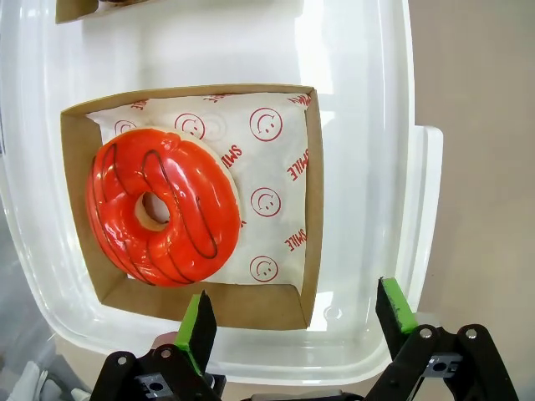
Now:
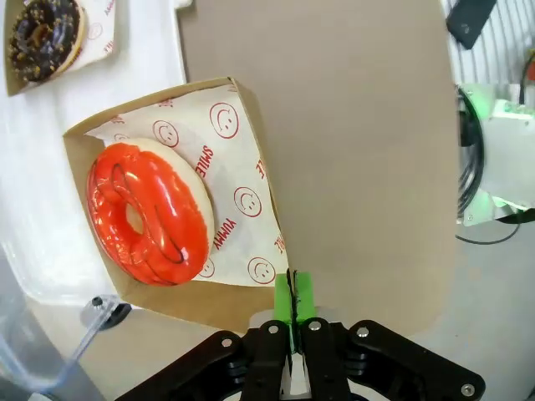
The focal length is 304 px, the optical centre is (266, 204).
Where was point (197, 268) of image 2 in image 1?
moved
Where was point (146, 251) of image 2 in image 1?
moved
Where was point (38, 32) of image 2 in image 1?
out of view
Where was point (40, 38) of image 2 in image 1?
out of view
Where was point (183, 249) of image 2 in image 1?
moved
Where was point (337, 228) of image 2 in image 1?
[506, 293]
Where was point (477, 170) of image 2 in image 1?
out of view
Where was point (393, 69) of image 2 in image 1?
out of view
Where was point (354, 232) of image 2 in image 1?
[517, 298]
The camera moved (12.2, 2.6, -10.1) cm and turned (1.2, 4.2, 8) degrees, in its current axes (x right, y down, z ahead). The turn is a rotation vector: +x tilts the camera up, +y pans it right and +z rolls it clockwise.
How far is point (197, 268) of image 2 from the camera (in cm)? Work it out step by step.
Same point in image 1: it moved, so can't triangulate
Estimated depth ≈ 15.5 cm
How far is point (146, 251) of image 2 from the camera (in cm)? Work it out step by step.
Same point in image 1: it moved, so can't triangulate
Estimated depth ≈ 15.5 cm
